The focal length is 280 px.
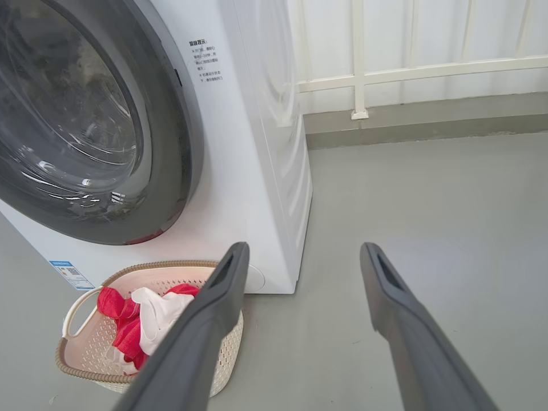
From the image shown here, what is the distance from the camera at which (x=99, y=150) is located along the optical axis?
1.745 ft

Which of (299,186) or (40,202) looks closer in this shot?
(40,202)

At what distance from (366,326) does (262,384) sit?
232mm

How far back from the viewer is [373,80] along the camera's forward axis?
1220mm

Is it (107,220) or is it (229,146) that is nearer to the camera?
(229,146)

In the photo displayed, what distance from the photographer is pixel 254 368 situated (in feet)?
1.734

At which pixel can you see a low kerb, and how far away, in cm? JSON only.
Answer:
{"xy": [472, 123], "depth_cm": 107.4}

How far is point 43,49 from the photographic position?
43.5 cm

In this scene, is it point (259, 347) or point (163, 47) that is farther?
point (259, 347)

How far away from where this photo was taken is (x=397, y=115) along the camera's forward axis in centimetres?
124.3

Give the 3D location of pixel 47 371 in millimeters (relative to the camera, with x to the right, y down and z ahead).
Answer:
(-516, 377, 626)

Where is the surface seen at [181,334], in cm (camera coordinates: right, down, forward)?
(-2.2, 3.1, 6.7)

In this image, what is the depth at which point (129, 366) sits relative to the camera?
20.59 inches

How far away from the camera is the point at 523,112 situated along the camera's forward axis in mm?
1030

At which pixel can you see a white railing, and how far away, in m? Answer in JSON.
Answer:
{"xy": [443, 69], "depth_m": 1.151}

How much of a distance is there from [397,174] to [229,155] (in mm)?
748

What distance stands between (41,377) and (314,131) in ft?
3.917

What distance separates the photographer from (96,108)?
483 mm

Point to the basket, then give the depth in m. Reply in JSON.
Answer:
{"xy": [68, 365], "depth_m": 0.464}

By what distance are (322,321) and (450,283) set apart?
299mm
